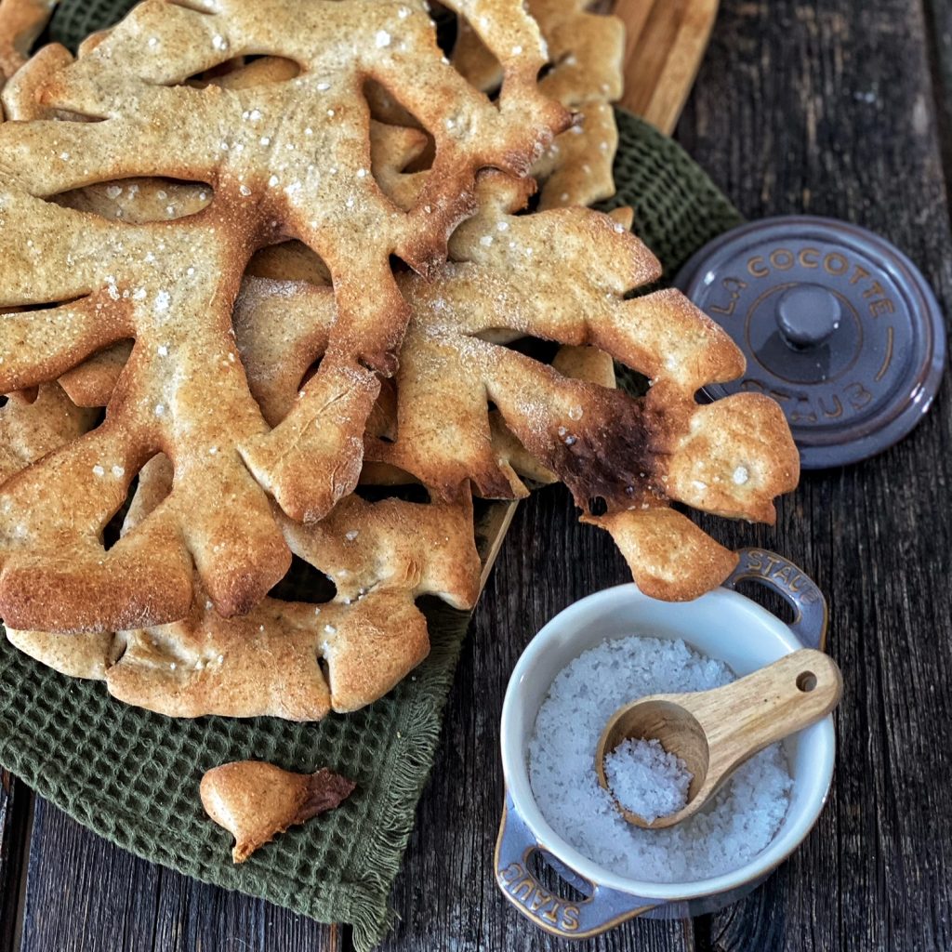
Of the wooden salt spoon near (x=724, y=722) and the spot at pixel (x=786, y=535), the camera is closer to the wooden salt spoon near (x=724, y=722).
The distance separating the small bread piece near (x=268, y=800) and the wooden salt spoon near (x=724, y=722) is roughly fifteen centimetres.
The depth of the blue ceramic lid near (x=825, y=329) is fifty-eight centimetres.
